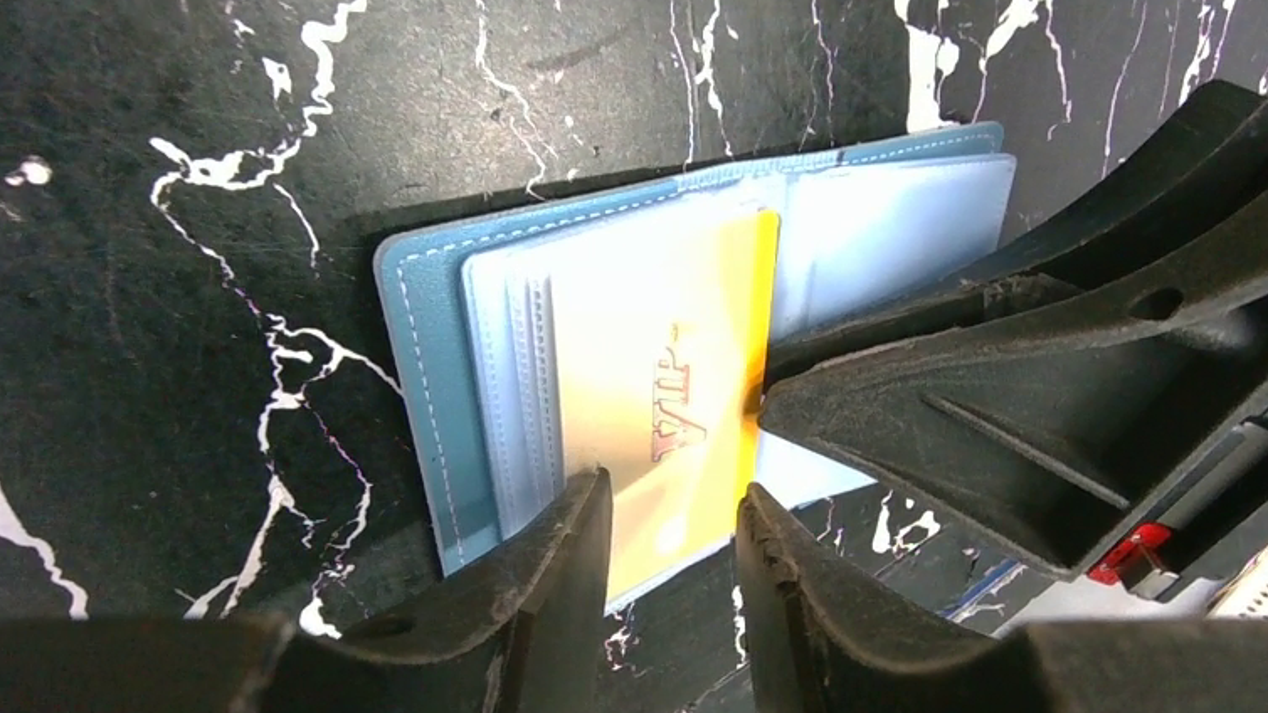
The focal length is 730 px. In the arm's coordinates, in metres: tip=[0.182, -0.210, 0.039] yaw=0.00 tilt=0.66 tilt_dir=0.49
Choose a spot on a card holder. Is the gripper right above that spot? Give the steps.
Card holder: pixel (421, 328)
Where the gripper would land: (636, 458)
Error right in the picture ≈ -0.037 m
Error up in the picture ≈ 0.038 m
Picture right, in the arm's axes = (cos(yaw), sin(yaw)) = (cos(0.00), sin(0.00)) = (1.000, 0.000)
Picture up, in the arm's axes = (-sin(yaw), cos(yaw)) = (0.000, 1.000)
Move = error right × picture right + error up × picture up = -0.037 × (1.000, 0.000) + 0.038 × (0.000, 1.000) = (-0.037, 0.038) m
Goal = tip + move = (0.182, -0.210) + (-0.037, 0.038) = (0.145, -0.172) m
Distance to move = √((-0.037)² + 0.038²) = 0.053 m
Lined up (within 0.02 m)? 0.053 ≥ 0.02, so no
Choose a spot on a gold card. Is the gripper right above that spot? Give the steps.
Gold card: pixel (653, 362)
Where the gripper would land: (636, 458)
Error right in the picture ≈ 0.005 m
Error up in the picture ≈ 0.022 m
Picture right, in the arm's axes = (cos(yaw), sin(yaw)) = (cos(0.00), sin(0.00)) = (1.000, 0.000)
Picture up, in the arm's axes = (-sin(yaw), cos(yaw)) = (0.000, 1.000)
Move = error right × picture right + error up × picture up = 0.005 × (1.000, 0.000) + 0.022 × (0.000, 1.000) = (0.005, 0.022) m
Goal = tip + move = (0.182, -0.210) + (0.005, 0.022) = (0.187, -0.188) m
Distance to move = √(0.005² + 0.022²) = 0.023 m
Lined up (within 0.02 m)? 0.023 ≥ 0.02, so no
